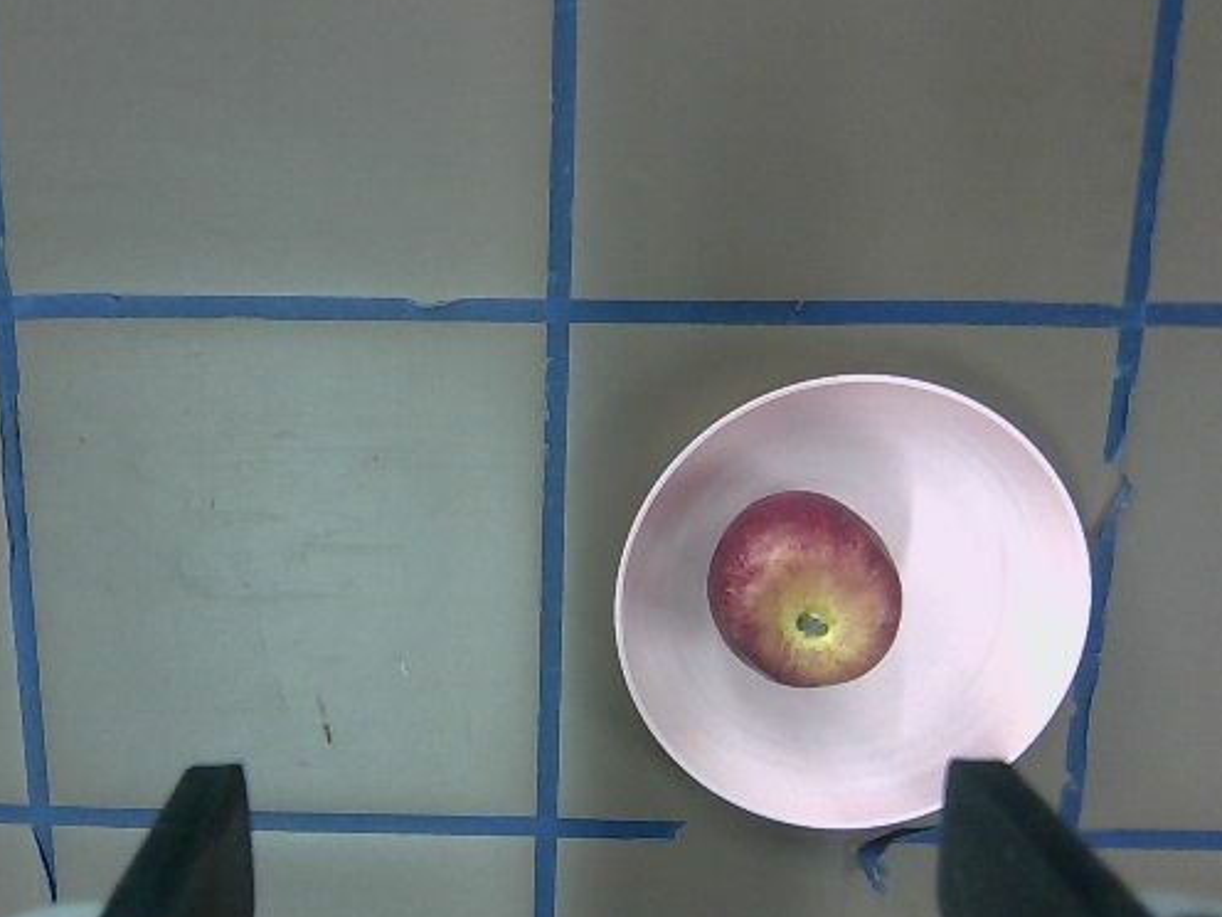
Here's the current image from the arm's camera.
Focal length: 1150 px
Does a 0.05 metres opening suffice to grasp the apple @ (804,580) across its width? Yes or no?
no
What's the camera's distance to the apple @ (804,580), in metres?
0.433 metres
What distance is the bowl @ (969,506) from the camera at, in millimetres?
491 millimetres
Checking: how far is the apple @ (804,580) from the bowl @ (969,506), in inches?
4.2 inches
